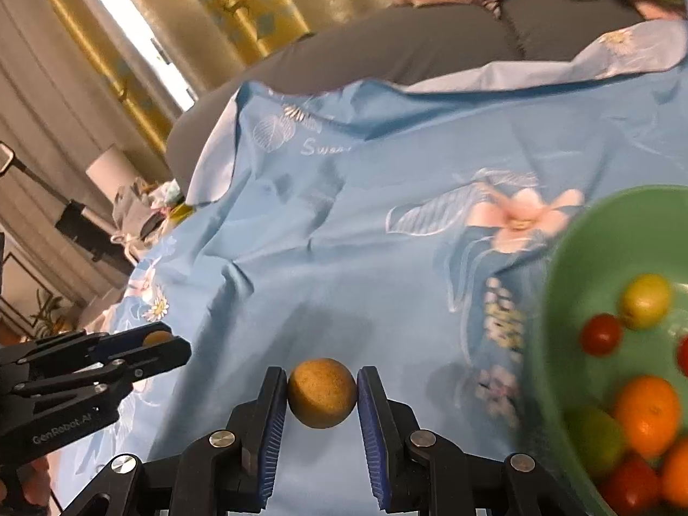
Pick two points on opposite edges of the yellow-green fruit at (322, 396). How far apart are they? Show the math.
Real size ≈ 2.5 cm
Edge pixels: (322, 358), (322, 428)
Size in the image = 428 − 358 = 70 px
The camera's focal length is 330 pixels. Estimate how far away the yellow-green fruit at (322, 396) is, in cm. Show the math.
Distance from the camera = focal length × real size / size in the image = 330 × 2.5 / 70 = 11.8 cm
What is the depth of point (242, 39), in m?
0.794
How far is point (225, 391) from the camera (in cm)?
29.8
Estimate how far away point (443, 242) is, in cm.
27.5
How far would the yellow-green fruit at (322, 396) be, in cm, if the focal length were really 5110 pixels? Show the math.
Distance from the camera = focal length × real size / size in the image = 5110 × 2.5 / 70 = 182.5 cm
